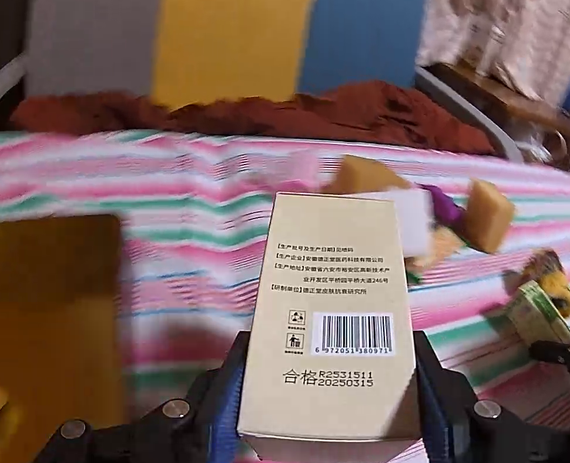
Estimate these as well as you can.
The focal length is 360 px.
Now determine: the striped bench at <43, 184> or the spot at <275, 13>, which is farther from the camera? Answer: The spot at <275, 13>
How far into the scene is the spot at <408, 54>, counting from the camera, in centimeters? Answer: 95.1 cm
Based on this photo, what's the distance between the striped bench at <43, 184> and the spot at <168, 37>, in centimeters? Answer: 62.2 cm
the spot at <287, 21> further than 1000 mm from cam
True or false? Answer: False
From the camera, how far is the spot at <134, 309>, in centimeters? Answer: 24.3 cm
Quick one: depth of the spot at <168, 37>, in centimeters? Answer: 77.3 cm
